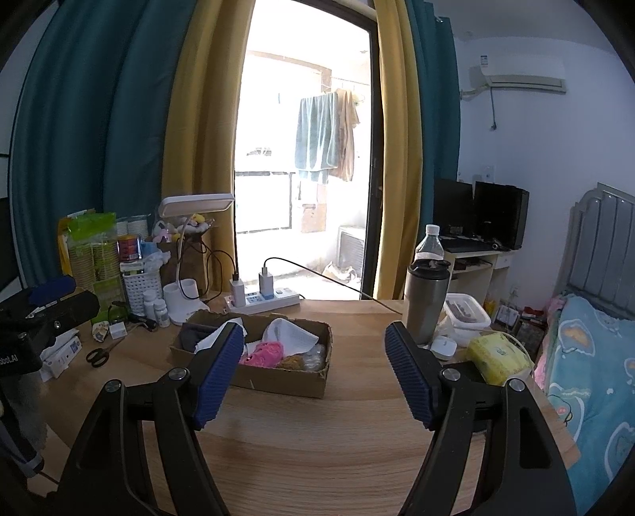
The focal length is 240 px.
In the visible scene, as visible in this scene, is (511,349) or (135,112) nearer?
(511,349)

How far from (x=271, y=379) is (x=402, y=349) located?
0.920ft

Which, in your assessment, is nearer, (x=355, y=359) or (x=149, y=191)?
(x=355, y=359)

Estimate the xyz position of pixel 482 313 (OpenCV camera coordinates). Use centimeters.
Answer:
(41.0, 13.0, 48.2)

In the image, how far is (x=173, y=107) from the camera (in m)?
0.55

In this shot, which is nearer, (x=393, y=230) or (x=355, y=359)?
(x=355, y=359)

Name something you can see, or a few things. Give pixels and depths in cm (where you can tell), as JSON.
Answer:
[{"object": "steel tumbler", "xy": [427, 301], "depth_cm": 41.4}, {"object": "dark grey cloth", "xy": [191, 337], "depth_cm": 37.2}, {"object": "bed", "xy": [587, 357]}, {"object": "pink plush", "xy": [264, 351], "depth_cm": 34.8}, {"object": "shallow cardboard box", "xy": [278, 381], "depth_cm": 32.1}]

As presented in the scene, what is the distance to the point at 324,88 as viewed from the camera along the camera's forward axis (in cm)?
157.4

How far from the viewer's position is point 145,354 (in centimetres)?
37.4

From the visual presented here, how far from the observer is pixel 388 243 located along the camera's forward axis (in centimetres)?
107.8

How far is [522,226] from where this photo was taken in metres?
1.28

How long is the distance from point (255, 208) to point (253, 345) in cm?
175.0

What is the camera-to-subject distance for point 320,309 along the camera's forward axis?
60.3 centimetres

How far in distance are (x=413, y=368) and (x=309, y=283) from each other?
2014 millimetres

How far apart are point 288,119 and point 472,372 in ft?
6.38

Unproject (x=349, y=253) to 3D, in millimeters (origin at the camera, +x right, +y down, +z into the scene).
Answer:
(291, -52, 1997)

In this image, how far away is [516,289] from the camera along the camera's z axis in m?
1.48

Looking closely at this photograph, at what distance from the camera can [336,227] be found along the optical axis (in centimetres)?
193.8
